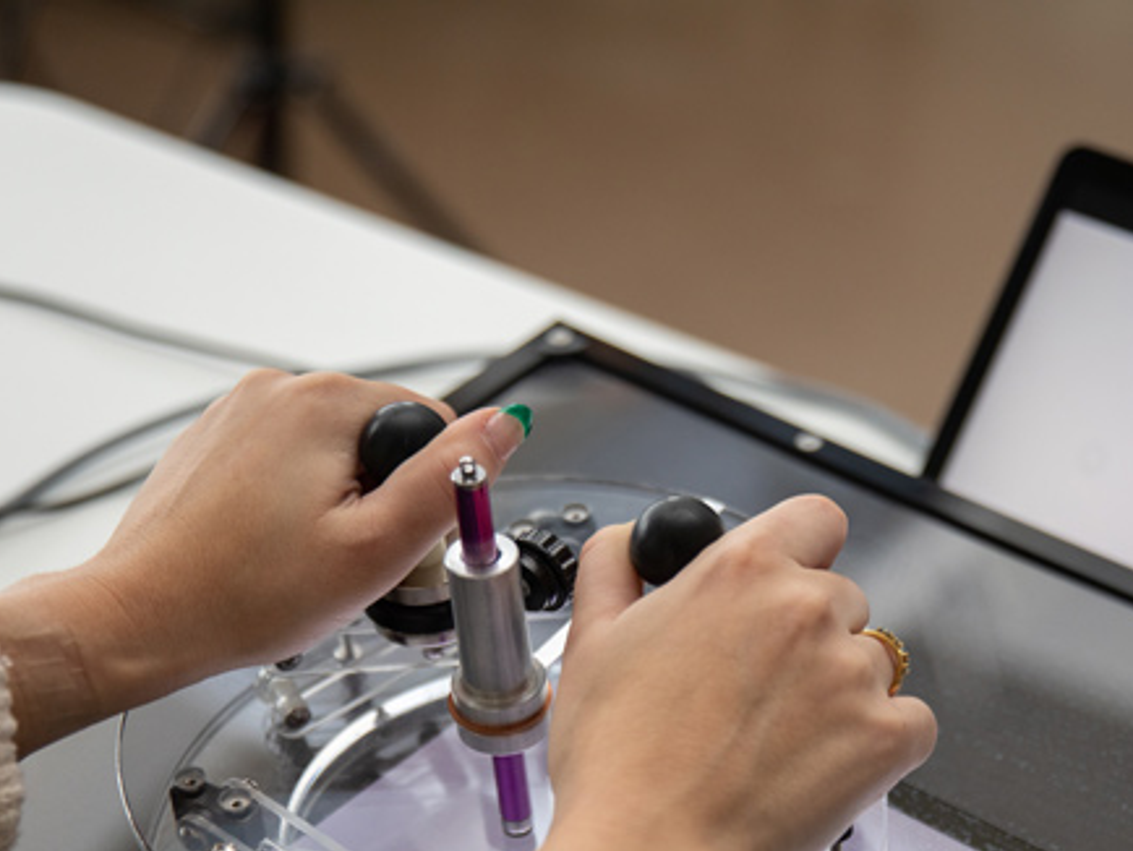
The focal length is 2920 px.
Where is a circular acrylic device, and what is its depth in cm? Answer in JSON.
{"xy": [387, 823], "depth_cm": 93.1}
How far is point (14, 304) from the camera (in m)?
1.33
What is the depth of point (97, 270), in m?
1.36
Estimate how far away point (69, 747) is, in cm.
95.5
